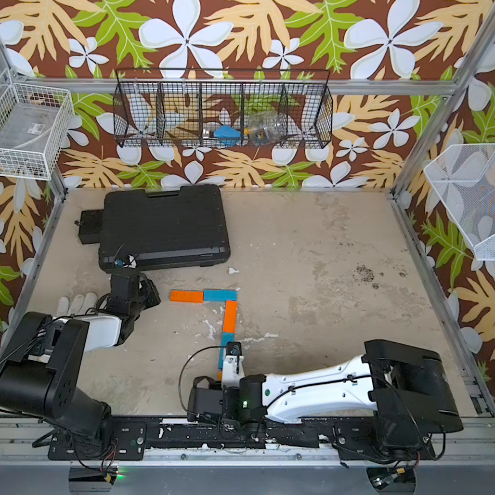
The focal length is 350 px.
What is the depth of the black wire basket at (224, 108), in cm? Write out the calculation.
Edges: (224, 69), (224, 147)
Actual size ≈ 21.4 cm
Apparent size = 147 - 69 = 78 px
Depth = focal length * actual size / apparent size = 350 * 21.4 / 78 = 96.0 cm
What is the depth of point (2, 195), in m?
0.94
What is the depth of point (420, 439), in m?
0.76
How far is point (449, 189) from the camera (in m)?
1.02
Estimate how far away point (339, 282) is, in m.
1.01
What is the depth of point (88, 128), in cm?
108.4
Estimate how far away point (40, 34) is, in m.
0.86
